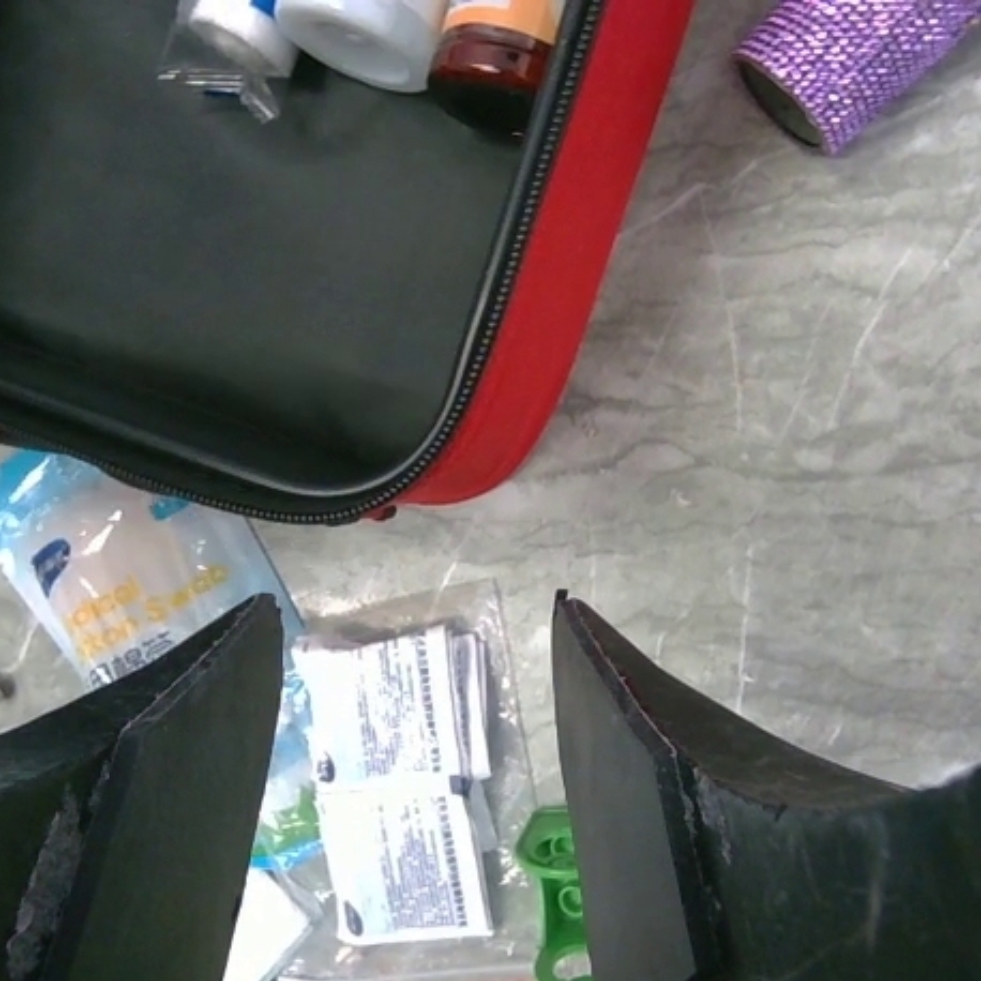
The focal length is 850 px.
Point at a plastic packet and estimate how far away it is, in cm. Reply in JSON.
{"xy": [335, 969], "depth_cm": 27.6}
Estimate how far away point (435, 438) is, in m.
0.17
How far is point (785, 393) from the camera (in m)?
0.23
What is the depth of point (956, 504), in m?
0.22
